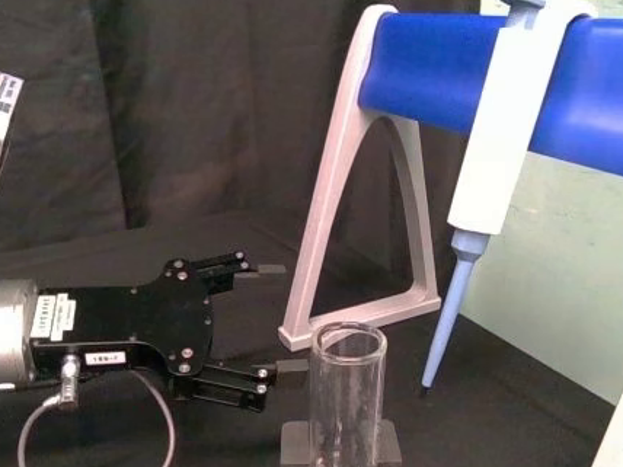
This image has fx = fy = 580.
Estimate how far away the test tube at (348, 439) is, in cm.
14.1
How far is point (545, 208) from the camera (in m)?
0.796
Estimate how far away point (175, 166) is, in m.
0.772
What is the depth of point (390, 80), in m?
0.409
